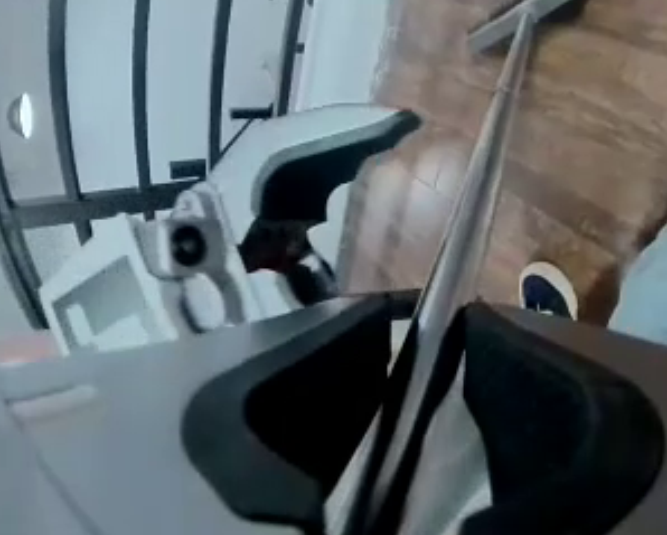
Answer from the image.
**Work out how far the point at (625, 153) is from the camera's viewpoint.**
364 millimetres.

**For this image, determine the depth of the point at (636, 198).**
377 millimetres.

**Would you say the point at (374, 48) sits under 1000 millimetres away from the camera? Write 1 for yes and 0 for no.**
1

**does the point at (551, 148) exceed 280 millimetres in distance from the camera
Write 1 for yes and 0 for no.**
1

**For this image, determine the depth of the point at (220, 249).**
180 millimetres.

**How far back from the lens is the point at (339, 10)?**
683 millimetres.

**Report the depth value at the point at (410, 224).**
857 millimetres.

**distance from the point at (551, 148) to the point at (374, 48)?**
538 millimetres.

